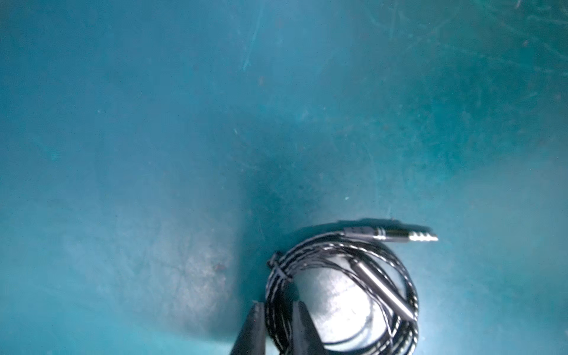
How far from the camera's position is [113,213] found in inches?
3.54

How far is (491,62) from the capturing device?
81 millimetres

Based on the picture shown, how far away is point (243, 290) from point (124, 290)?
57 millimetres

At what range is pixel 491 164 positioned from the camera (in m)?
0.09

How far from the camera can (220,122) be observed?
84mm

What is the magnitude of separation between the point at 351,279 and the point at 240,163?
0.232 ft

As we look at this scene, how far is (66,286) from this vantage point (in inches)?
3.73

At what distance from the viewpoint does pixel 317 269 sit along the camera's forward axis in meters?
0.09

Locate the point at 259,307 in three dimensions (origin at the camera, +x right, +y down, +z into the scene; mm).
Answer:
(-10, 49, 87)

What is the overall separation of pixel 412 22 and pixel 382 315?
11.9 centimetres

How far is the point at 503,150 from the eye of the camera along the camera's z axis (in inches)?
3.39

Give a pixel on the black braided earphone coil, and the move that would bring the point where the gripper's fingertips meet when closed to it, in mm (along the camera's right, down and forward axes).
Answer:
(378, 286), offset (42, -10, -8)

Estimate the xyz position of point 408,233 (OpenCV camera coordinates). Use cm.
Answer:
(5.7, 1.9, 8.9)

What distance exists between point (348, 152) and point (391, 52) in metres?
0.04

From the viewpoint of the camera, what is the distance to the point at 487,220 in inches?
3.56
